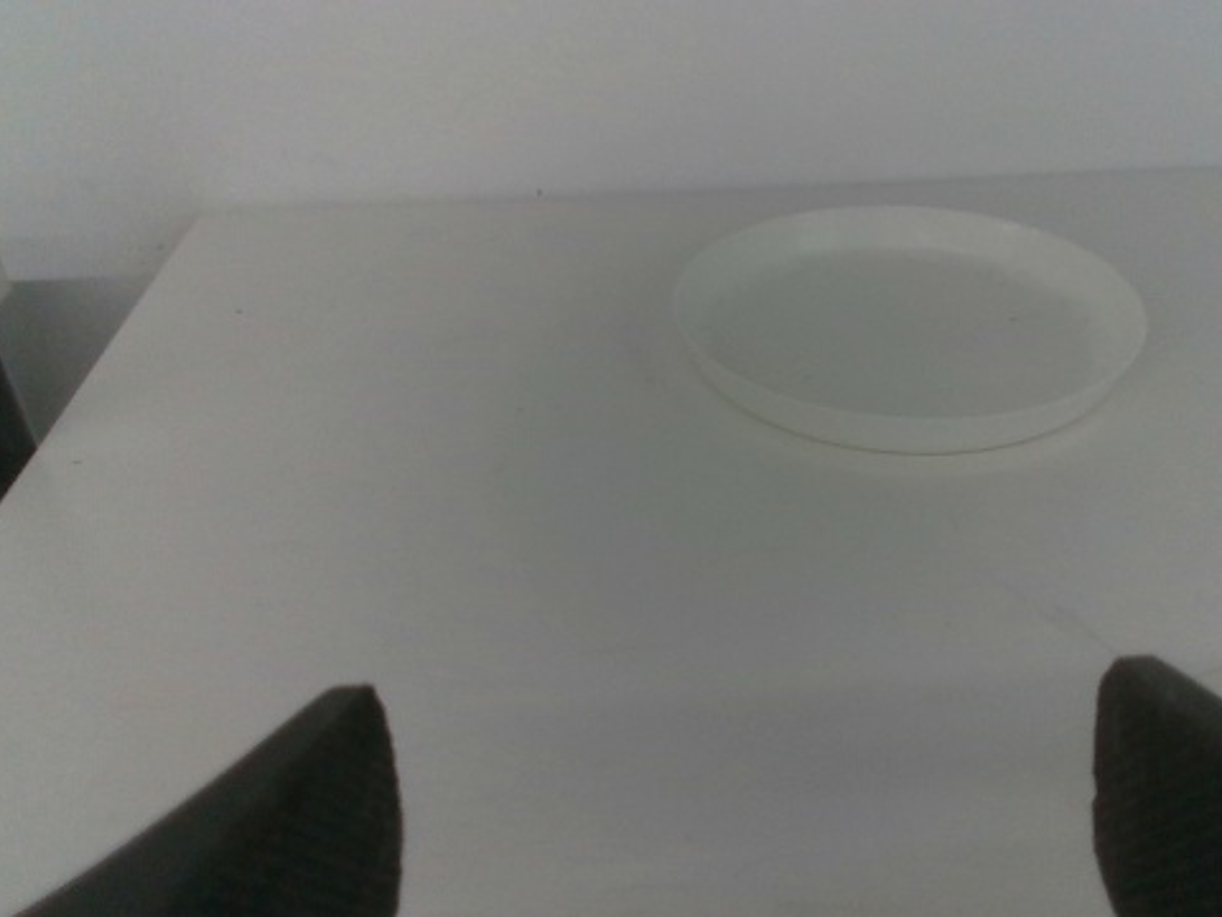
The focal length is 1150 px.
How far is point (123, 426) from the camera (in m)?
0.427
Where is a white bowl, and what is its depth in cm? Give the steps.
Position in the image: (912, 329)
Opposite edges: (681, 329), (1144, 329)
Span in the image = 1144 - 681 = 463 px
Actual span: about 18.2 cm
Distance from the camera = focal length * actual span / span in the image = 1150 * 18.2 / 463 = 45.2 cm
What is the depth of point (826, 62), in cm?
57.6
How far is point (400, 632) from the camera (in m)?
0.333
